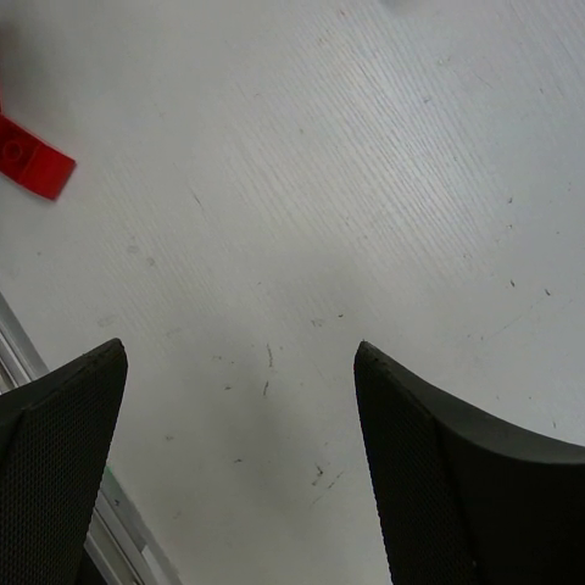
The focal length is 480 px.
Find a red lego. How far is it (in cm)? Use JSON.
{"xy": [7, 146], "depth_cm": 30.8}
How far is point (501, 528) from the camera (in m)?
0.062
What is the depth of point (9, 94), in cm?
32.6
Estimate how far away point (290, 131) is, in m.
0.308
